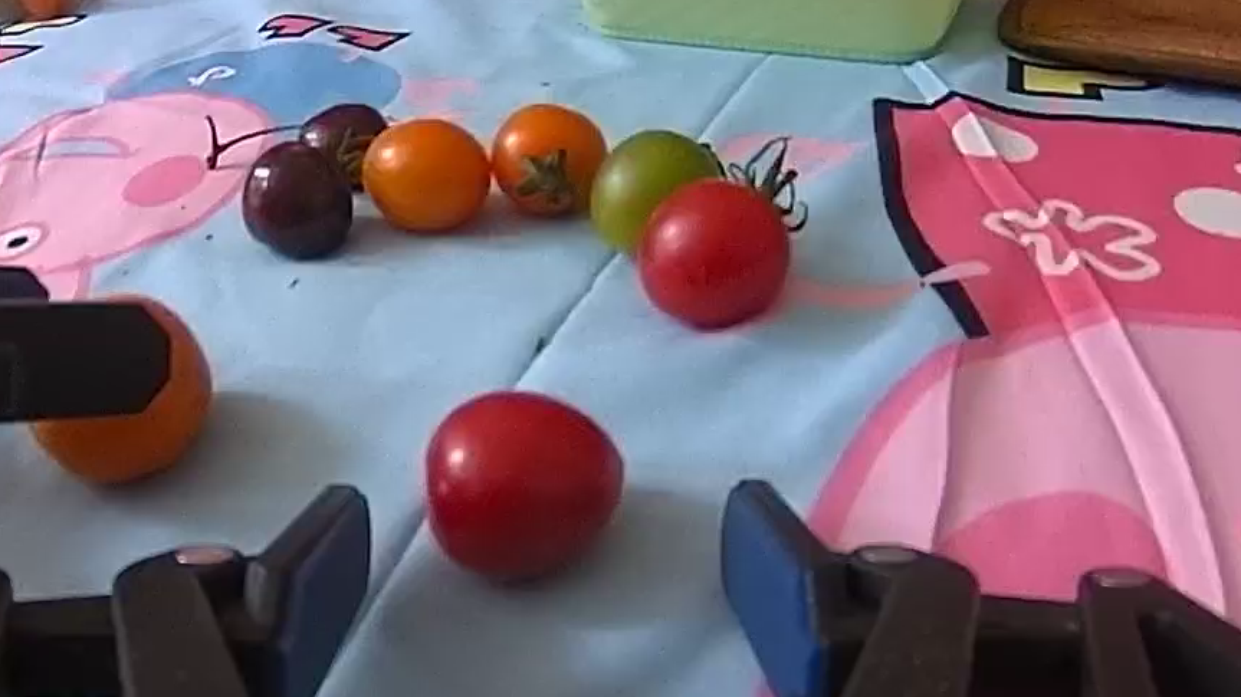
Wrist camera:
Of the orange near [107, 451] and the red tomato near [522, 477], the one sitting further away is the orange.
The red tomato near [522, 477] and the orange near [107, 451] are 8 centimetres apart.
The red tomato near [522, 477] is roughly 3 centimetres across.
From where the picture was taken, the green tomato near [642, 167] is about 24 centimetres away.
